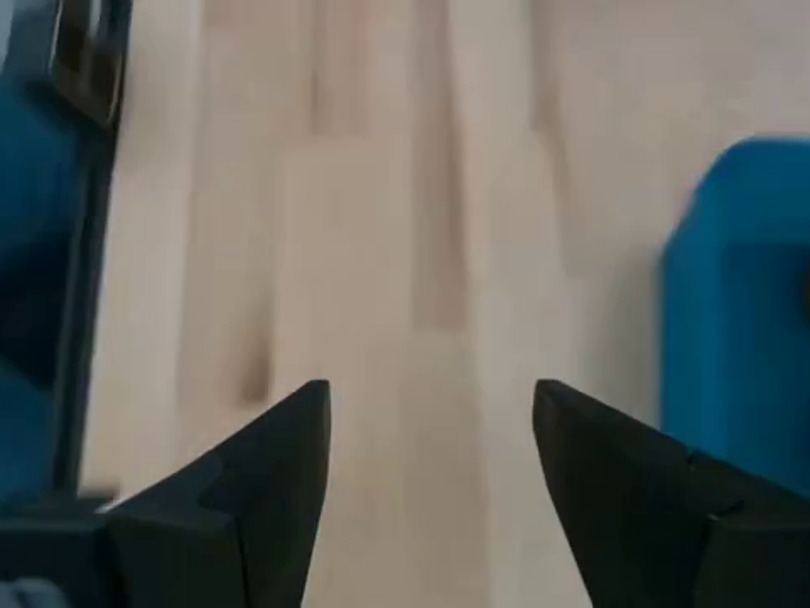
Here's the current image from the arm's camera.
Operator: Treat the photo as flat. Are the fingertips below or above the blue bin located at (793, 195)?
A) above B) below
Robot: B
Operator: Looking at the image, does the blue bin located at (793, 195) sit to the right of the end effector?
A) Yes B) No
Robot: A
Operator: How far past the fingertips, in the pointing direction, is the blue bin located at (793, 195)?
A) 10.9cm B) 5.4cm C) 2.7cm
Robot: A
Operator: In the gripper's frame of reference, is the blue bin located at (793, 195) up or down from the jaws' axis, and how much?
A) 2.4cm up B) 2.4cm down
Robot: A
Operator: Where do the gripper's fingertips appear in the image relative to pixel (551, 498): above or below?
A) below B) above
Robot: B
